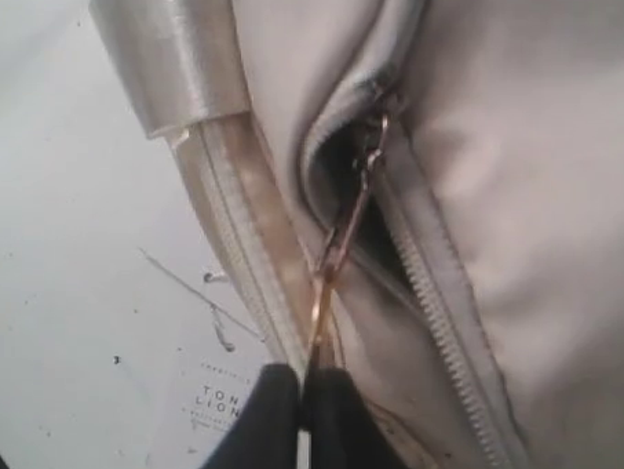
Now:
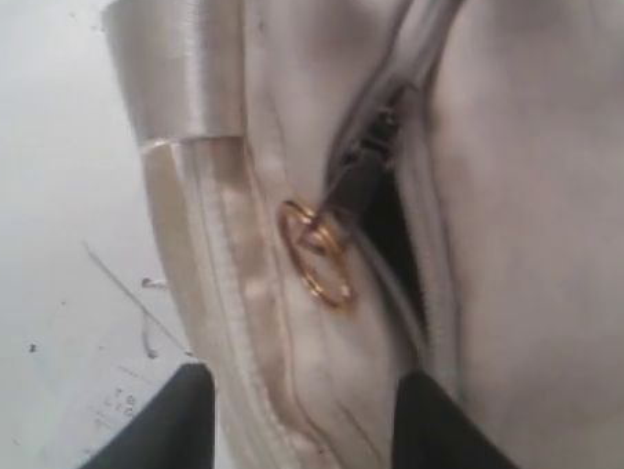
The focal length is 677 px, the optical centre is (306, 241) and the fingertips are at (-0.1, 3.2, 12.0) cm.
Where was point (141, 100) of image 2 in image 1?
[140, 88]
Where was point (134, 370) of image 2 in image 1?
[216, 365]
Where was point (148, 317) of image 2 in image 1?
[217, 311]
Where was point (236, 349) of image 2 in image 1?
[282, 338]
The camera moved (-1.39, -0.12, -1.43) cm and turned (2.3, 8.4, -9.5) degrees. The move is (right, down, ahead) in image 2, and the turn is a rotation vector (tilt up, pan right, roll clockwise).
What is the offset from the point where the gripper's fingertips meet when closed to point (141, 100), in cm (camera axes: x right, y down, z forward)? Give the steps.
Match in image 1: (140, 88)
Lens distortion: small
With the camera's turn undone = (140, 88) rotated by (-2.3, -8.4, 9.5) degrees = (60, 75)
Shift in x = 60 − 141 = -81 px
Pixels from centre = 60 − 306 = -246 px
Depth = (focal length × move right − pixels from centre × move ahead) / shift = (677 × (-1.39) − (-246) × (-1.43)) / (-81) = (-941.03 − 351.78) / (-81) = -1292.81 / (-81) = 16.0 cm
Right of the camera = (x − centre x) × depth / focal length = (141 − 306) × 16.0 / 677 = -3.9 cm
Down from the camera = (y − centre y) × depth / focal length = (100 − 241) × 16.0 / 677 = -3.3 cm
From the fingertips = (right, down, depth) − fingertips = (-3.9, -3.3, 16.0) − (-0.1, 3.2, 12.0) = (-3.8, -6.5, 4.0) cm
Between the fingers? no
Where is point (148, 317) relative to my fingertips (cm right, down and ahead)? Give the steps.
Match in image 1: (217, 311)
Lens distortion: small
With the camera's turn undone = (217, 311) rotated by (-2.3, -8.4, 9.5) degrees = (100, 317)
Shift in x = 100 − 148 = -48 px
Pixels from centre = 100 − 306 = -206 px
Depth = (focal length × move right − pixels from centre × move ahead) / shift = (677 × (-1.39) − (-206) × (-1.43)) / (-48) = (-941.03 − 294.58) / (-48) = -1235.61 / (-48) = 25.7 cm
Right of the camera = (x − centre x) × depth / focal length = (148 − 306) × 25.7 / 677 = -6.0 cm
Down from the camera = (y − centre y) × depth / focal length = (317 − 241) × 25.7 / 677 = 2.9 cm
From the fingertips = (right, down, depth) − fingertips = (-6.0, 2.9, 25.7) − (-0.1, 3.2, 12.0) = (-5.9, -0.3, 13.7) cm
Between the fingers? no
